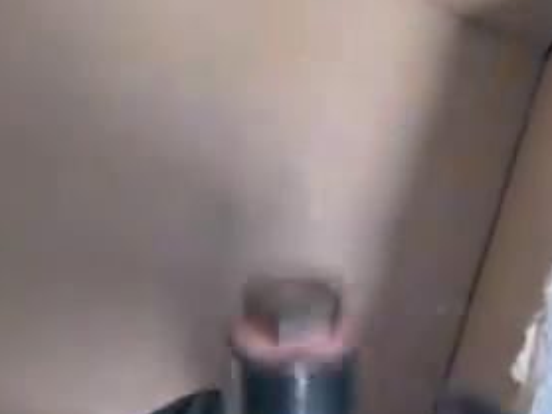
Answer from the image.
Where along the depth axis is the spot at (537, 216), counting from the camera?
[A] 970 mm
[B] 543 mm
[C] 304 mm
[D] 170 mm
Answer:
D
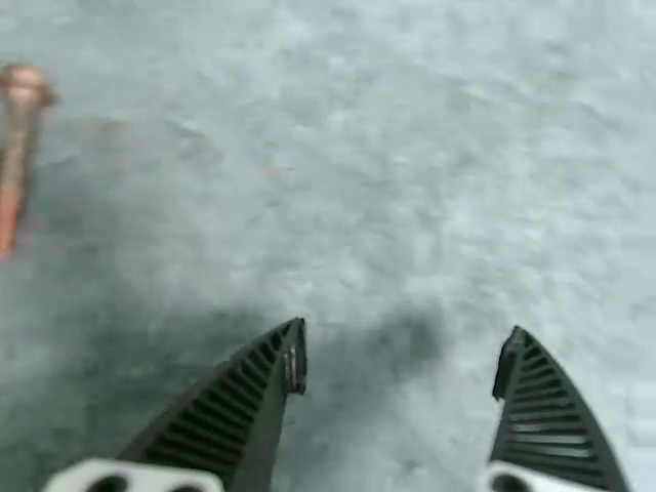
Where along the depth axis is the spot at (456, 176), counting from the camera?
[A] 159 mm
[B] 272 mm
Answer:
A
